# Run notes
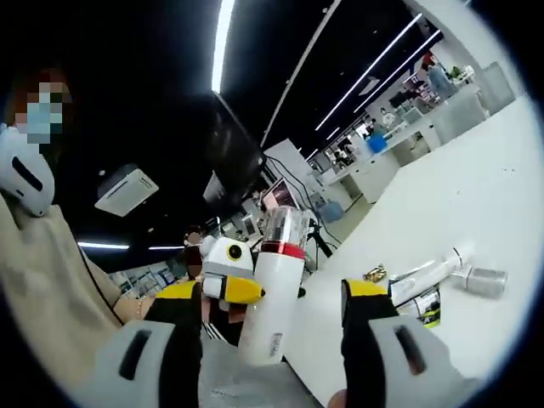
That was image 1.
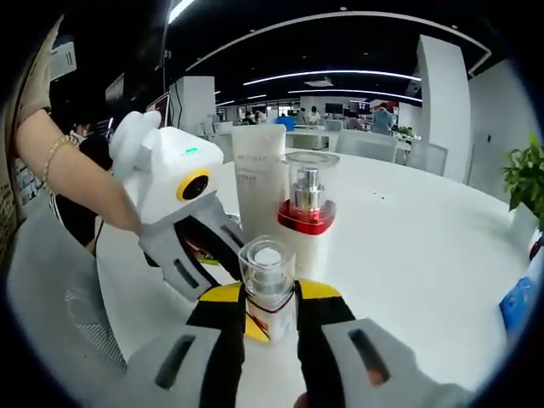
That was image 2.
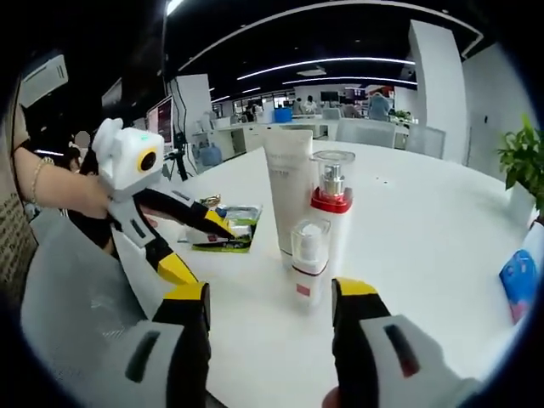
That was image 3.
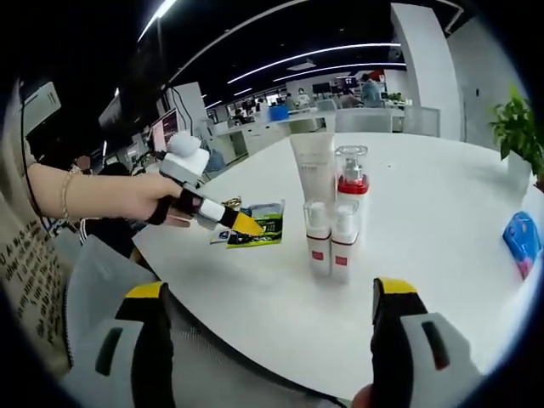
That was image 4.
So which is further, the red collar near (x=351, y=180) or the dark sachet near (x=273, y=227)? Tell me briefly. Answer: The dark sachet.
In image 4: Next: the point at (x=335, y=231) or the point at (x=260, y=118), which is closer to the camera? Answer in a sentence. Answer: The point at (x=335, y=231) is the nearer one.
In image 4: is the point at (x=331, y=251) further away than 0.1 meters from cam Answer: yep
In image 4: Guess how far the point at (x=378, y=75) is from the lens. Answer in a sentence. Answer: It's roughly 3.46 meters from the lens.
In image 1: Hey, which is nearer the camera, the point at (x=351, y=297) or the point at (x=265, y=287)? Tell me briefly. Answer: Looks like the point at (x=351, y=297).
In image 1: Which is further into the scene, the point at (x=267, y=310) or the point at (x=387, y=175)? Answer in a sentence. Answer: The farther one is the point at (x=387, y=175).
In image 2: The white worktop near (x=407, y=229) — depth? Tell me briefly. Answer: Around 0.29 meters.
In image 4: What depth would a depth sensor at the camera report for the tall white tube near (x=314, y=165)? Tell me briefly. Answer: Maybe 0.22 meters.
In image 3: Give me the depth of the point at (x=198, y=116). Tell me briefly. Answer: 3.72 meters, roughly.
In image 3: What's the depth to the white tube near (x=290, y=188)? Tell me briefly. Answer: Depth: 0.18 meters.
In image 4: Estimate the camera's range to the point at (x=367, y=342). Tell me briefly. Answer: Estimated at 0.13 meters.
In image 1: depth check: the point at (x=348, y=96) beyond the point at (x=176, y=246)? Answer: nope
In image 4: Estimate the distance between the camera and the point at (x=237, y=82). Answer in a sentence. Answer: Its depth is about 4.58 meters.
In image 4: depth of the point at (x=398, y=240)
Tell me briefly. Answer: Estimated at 0.24 meters.
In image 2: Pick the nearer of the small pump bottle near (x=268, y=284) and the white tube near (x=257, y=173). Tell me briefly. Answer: The small pump bottle, by the look of it.
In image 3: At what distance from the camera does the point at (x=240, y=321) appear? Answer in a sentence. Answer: Its depth is about 0.18 meters.
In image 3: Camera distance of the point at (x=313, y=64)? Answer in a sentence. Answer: Its depth is about 3.75 meters.
